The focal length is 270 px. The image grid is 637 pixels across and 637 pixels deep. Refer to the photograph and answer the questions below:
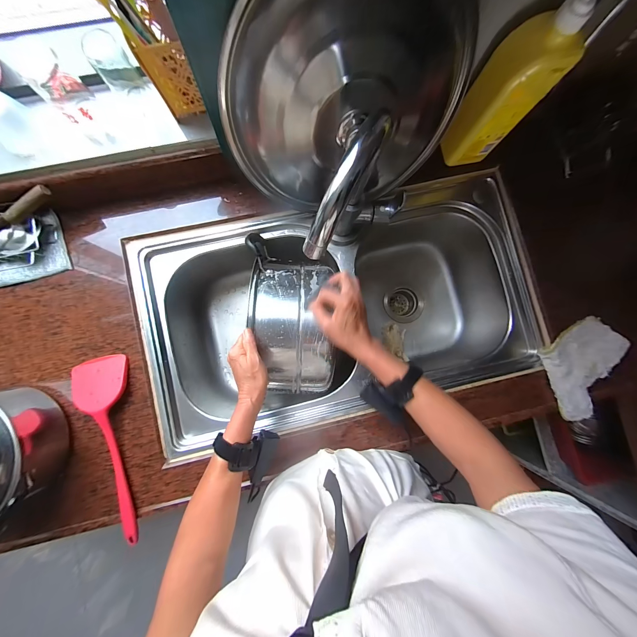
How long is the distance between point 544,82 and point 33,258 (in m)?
0.863

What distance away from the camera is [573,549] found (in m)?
0.195

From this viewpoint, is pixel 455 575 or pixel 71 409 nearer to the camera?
pixel 455 575

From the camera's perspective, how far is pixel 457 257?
70.1 centimetres

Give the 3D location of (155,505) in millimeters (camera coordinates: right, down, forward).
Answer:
(-294, 337, 488)

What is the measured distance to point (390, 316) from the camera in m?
0.729

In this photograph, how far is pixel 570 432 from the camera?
812mm

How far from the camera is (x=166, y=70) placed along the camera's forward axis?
14.85 inches

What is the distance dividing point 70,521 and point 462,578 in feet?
2.121

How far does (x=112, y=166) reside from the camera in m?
0.462

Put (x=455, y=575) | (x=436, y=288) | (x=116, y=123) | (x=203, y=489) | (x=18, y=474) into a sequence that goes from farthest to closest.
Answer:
1. (x=436, y=288)
2. (x=116, y=123)
3. (x=18, y=474)
4. (x=203, y=489)
5. (x=455, y=575)

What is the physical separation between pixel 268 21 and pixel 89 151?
39.2 cm

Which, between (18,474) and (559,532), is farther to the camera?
(18,474)

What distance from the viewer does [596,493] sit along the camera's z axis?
76.2cm

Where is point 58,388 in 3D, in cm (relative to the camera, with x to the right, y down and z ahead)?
(-48.0, 12.9, 50.1)

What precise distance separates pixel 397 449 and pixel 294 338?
0.938 feet

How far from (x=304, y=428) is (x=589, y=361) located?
55.6cm

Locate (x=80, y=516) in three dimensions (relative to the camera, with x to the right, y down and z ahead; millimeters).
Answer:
(-429, 356, 489)

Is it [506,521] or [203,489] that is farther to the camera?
[203,489]

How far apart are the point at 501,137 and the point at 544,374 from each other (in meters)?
0.454

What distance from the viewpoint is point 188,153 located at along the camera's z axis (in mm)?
467

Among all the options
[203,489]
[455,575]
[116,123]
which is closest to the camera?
[455,575]

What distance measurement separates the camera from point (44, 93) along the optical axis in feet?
1.294
